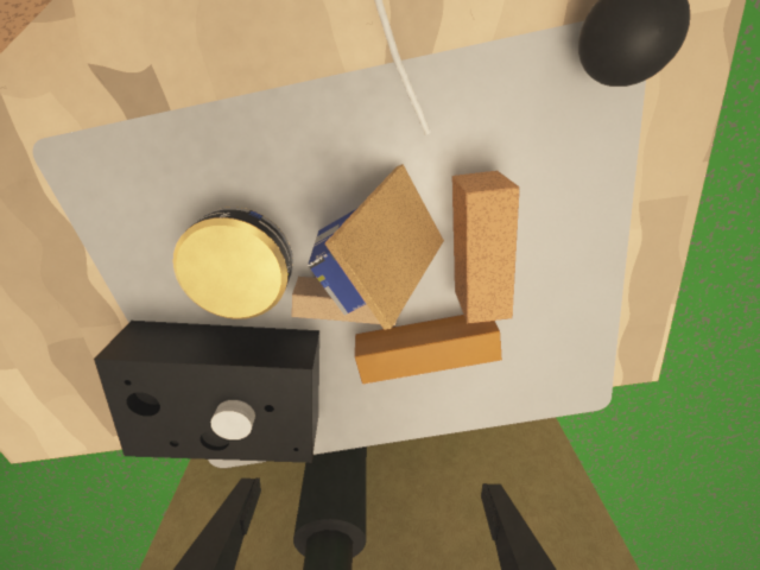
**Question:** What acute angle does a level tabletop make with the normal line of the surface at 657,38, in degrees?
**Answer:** 82°.

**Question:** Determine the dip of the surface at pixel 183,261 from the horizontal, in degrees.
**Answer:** 1°.

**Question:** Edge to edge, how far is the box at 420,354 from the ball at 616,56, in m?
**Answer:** 0.187 m.

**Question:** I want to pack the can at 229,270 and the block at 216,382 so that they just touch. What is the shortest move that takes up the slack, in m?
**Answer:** 0.028 m.

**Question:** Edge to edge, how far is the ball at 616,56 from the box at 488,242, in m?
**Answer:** 0.077 m.

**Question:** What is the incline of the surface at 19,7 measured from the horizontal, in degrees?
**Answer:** 90°.

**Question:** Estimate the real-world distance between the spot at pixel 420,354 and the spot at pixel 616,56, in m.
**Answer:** 0.242 m.

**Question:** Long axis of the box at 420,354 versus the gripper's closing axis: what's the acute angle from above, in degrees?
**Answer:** 13°.

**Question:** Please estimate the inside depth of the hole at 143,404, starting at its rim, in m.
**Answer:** 0.014 m.

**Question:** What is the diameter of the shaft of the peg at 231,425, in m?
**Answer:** 0.032 m.

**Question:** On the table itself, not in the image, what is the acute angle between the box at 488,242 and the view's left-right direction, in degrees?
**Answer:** 84°.

